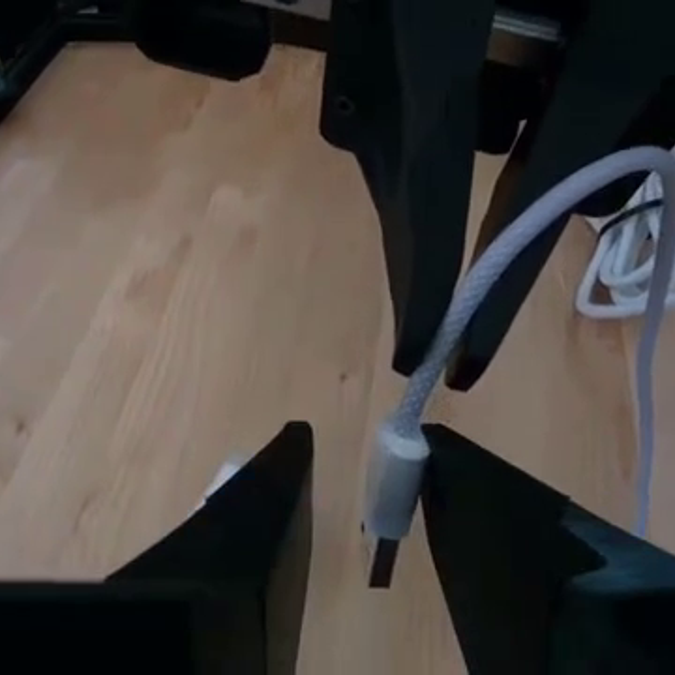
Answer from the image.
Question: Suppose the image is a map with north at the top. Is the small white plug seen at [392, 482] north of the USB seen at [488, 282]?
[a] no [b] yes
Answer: a

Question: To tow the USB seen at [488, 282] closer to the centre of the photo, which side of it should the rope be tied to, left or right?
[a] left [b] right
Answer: a

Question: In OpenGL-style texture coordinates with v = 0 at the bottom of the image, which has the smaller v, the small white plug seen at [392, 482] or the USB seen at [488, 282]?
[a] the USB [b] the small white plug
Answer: b

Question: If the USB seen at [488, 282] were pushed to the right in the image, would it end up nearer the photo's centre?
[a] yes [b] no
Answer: b

